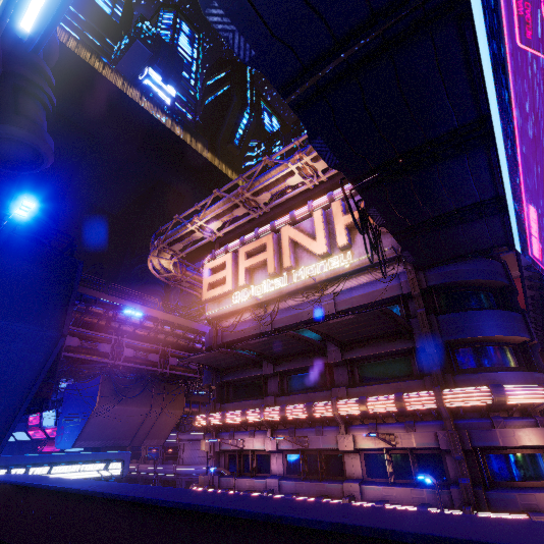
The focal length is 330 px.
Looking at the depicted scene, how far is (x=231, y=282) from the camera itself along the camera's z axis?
2488 centimetres

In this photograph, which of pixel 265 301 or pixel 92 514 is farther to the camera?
pixel 265 301

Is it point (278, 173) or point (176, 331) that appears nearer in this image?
point (278, 173)

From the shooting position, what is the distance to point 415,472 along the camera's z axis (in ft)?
50.5

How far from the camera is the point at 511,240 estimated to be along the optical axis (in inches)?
602

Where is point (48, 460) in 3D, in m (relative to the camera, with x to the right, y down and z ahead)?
(-7.06, 5.96, 9.57)

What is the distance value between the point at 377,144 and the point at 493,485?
48.0ft

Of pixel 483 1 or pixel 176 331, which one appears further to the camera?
pixel 176 331

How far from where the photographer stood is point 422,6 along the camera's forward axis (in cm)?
740

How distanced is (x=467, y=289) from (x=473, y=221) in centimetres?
544

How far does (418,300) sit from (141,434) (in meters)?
30.6

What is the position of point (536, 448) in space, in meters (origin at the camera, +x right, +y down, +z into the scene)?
(11.24, 7.58, 14.14)

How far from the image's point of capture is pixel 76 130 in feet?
221

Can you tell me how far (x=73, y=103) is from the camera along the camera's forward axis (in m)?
64.1

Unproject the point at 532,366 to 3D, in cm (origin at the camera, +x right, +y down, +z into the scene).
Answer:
(1283, 472, 1664)

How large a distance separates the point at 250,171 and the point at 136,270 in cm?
5904

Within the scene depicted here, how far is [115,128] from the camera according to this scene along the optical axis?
70.0m

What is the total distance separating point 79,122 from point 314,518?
8321 centimetres

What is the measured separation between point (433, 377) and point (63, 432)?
1302 inches

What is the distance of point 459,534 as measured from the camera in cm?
59

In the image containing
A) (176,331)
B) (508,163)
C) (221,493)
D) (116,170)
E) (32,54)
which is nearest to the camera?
(221,493)

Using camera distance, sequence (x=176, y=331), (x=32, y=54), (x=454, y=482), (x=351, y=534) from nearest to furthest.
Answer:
1. (x=351, y=534)
2. (x=32, y=54)
3. (x=454, y=482)
4. (x=176, y=331)

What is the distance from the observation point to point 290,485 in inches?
715
